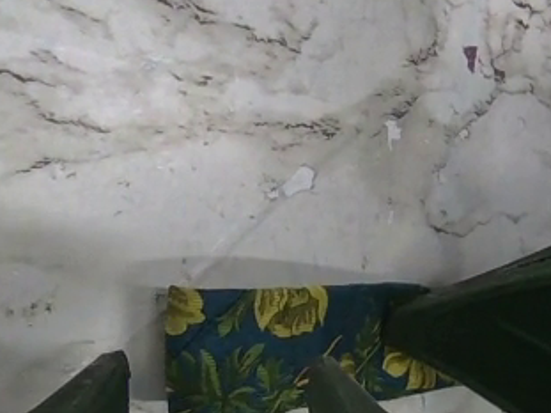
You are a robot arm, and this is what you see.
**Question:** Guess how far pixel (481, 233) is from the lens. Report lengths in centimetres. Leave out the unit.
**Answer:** 26.2

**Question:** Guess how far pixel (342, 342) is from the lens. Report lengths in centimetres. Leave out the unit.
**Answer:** 20.7

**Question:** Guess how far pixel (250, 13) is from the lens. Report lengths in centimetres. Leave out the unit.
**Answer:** 19.9

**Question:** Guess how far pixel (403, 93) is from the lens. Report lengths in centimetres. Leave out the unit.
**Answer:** 23.4

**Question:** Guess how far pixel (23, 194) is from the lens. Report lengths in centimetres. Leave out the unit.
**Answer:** 16.3

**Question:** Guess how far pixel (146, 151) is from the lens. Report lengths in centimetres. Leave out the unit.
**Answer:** 18.2

